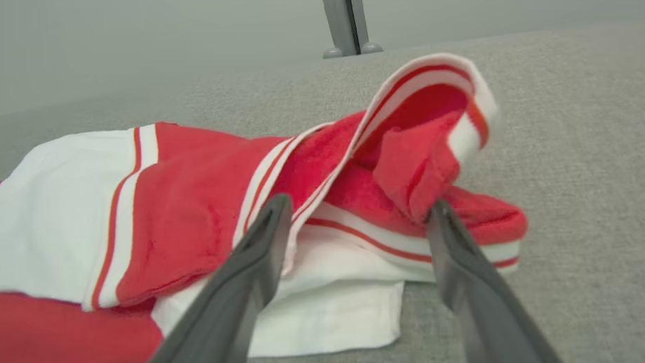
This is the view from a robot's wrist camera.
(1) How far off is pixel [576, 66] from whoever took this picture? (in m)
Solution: About 0.23 meters.
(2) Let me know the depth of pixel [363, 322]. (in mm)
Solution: About 133 millimeters.
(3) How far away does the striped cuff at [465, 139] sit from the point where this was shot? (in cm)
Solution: About 9 centimeters.
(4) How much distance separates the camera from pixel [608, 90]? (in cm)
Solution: About 20 centimeters.
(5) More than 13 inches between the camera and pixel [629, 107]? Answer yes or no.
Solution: No.
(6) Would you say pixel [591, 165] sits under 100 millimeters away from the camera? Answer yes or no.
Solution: No.
